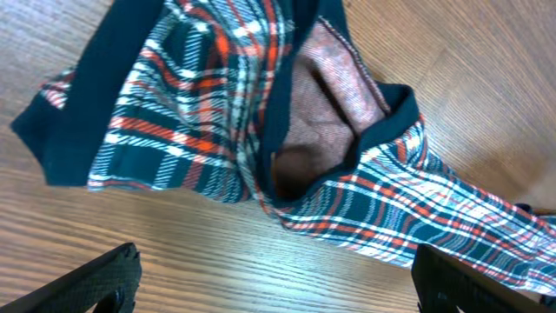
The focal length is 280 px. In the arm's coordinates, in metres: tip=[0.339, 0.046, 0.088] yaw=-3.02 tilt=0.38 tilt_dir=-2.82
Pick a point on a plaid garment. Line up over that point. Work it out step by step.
Plaid garment: pixel (189, 136)
Going straight down, the gripper lands at: (226, 165)
Gap right in the picture ≈ -0.019 m
Gap up in the picture ≈ 0.019 m
Picture right, in the arm's axes = (cos(yaw), sin(yaw)) = (cos(-3.02), sin(-3.02)) = (-0.993, -0.121)
Picture up, in the arm's axes = (-sin(yaw), cos(yaw)) = (0.121, -0.993)
Move = gap right × picture right + gap up × picture up = -0.019 × (-0.993, -0.121) + 0.019 × (0.121, -0.993) = (0.021, -0.017) m
Target = tip + move = (0.339, 0.046) + (0.021, -0.017) = (0.360, 0.029) m
Length of the move = √(0.021² + (-0.017)²) = 0.027 m
Lined up before the move (within 0.02 m)? 0.027 ≥ 0.02, so no
